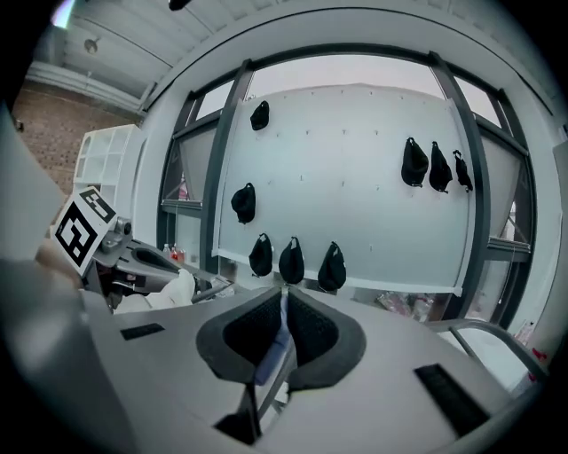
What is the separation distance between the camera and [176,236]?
54.88 inches

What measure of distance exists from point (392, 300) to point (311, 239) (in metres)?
0.74

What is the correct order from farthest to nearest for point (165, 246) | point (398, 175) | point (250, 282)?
point (165, 246)
point (250, 282)
point (398, 175)

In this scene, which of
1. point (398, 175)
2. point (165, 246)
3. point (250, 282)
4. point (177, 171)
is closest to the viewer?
point (398, 175)

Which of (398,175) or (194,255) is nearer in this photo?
(398,175)

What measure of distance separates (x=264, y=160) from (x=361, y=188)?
595 mm

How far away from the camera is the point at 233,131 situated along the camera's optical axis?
0.91 m

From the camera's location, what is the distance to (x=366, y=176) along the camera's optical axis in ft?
2.01

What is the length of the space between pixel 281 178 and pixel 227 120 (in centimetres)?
68.0

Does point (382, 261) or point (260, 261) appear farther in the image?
point (260, 261)

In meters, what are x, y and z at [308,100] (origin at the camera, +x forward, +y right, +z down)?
(0.710, 0.152, -0.800)

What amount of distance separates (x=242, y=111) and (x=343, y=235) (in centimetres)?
118.8

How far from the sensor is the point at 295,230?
29.44 inches

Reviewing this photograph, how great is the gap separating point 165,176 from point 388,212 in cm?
199.9

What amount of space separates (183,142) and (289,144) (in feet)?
4.57

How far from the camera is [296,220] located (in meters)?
0.74

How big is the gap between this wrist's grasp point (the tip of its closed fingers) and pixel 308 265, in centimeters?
65.8

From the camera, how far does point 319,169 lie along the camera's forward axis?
69.8 centimetres

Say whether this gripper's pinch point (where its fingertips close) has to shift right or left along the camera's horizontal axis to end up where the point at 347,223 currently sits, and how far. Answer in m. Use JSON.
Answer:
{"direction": "right", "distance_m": 0.322}

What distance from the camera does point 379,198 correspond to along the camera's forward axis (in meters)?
0.59

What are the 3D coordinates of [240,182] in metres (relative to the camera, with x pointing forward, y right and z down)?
(0.877, -0.303, -0.268)

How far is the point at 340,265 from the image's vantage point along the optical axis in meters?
0.64

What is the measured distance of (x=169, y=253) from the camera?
3.443 ft

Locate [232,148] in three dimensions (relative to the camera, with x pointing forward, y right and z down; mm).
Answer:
(914, -405, -554)

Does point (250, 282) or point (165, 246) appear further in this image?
point (165, 246)

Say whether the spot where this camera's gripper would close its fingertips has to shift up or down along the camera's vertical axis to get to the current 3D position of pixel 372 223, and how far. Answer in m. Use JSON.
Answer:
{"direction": "up", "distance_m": 0.045}

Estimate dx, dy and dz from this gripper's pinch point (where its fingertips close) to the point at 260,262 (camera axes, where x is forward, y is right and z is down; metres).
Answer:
(0.667, -0.141, 0.194)
